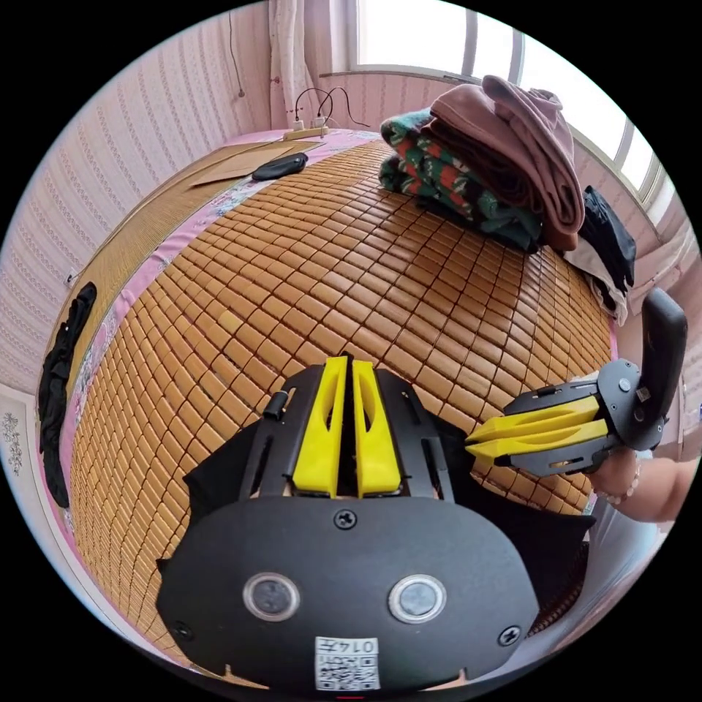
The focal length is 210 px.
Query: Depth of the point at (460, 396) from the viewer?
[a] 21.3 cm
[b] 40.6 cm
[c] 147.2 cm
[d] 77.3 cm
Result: a
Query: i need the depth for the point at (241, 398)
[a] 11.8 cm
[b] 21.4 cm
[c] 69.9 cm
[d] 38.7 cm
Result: b
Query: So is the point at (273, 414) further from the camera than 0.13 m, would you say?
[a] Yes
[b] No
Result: b
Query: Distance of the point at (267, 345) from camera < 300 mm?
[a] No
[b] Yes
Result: b
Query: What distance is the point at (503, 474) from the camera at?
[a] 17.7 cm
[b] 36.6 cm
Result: a
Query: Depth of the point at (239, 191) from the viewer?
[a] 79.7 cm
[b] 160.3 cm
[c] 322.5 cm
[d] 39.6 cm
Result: d
